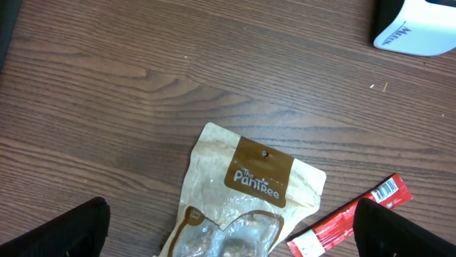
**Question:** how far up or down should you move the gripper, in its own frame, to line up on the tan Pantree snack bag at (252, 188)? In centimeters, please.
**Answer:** 9.3 down

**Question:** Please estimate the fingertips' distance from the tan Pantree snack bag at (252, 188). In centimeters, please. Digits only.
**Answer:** 15.6

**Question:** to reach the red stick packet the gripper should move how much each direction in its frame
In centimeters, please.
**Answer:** 11.8 right; 15.1 down; 11.7 forward

